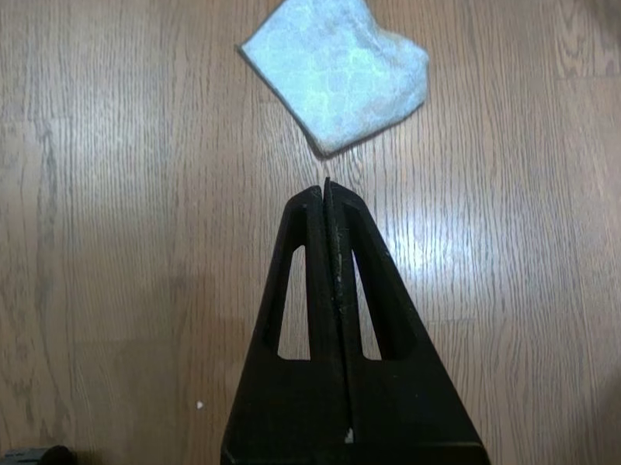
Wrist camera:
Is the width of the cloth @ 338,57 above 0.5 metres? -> No
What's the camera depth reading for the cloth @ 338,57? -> 0.636 metres
